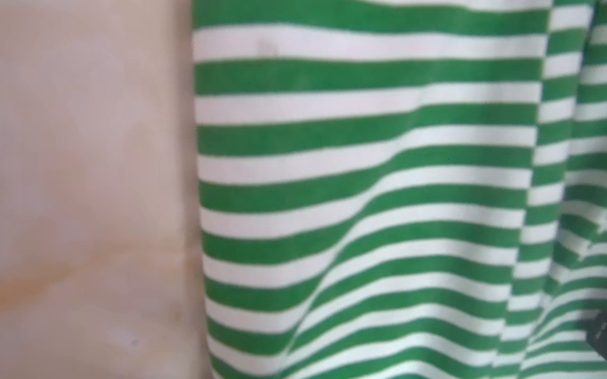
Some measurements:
> is the spot at pixel (494, 302) more distant from the lens than the spot at pixel (203, 343)
Return a boolean.
true
> is the spot at pixel (562, 161) more distant from the lens than the spot at pixel (43, 192)
Return a boolean.
true
> is the spot at pixel (134, 158) more distant from the lens than the spot at pixel (598, 114)
Return a boolean.
false
> Find the distance between the spot at pixel (494, 302) and the spot at pixel (203, 343). Measure in inches. No need to be exact.
3 inches
